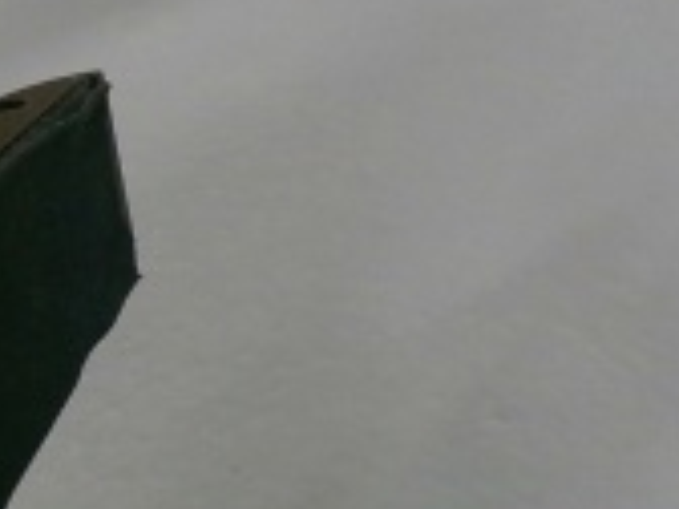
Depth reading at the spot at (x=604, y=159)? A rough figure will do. roughly 18 centimetres
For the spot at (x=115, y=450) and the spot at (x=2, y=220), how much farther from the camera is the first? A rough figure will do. roughly 8 centimetres
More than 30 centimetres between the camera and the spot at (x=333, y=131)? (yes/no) no
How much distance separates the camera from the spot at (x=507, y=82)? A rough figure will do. roughly 20 centimetres
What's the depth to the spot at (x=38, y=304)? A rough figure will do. roughly 9 centimetres
